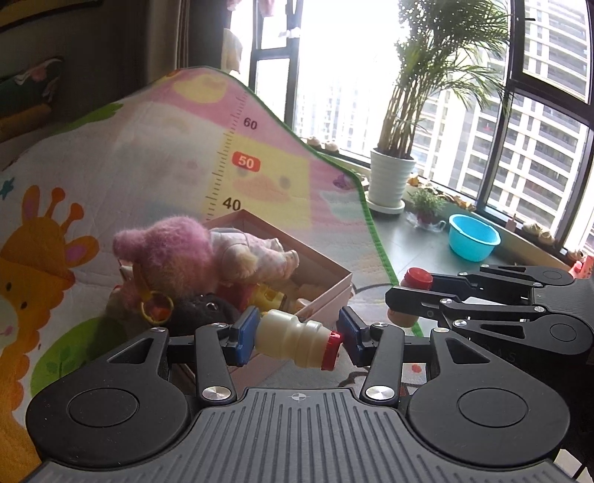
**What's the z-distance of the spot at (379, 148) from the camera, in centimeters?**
175.2 centimeters or so.

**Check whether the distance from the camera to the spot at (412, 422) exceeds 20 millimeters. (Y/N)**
Y.

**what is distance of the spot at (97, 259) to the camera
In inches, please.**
It's 13.7 inches away.

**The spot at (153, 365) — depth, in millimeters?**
Its depth is about 67 millimeters.

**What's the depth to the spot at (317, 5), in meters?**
Depth: 1.961 meters.

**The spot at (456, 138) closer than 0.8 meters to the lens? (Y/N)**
N.

